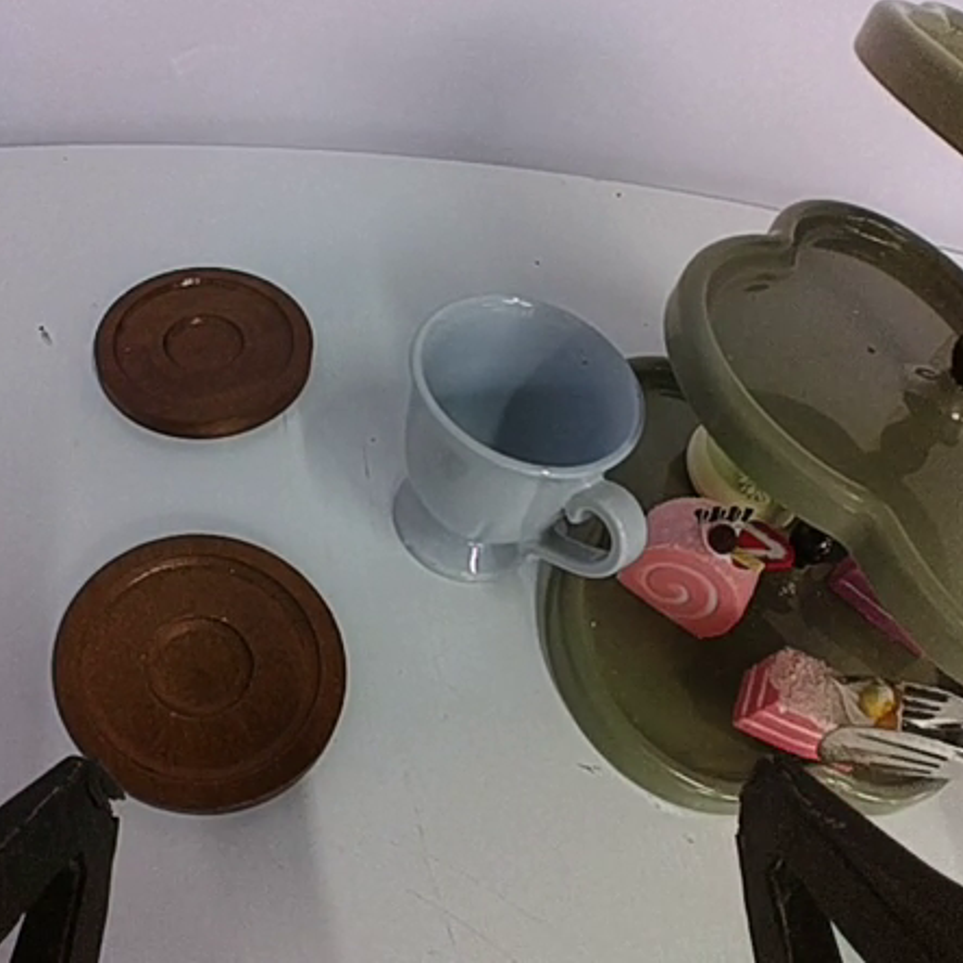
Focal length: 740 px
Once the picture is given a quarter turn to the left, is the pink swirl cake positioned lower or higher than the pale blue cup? higher
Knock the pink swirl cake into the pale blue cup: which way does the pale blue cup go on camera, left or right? left
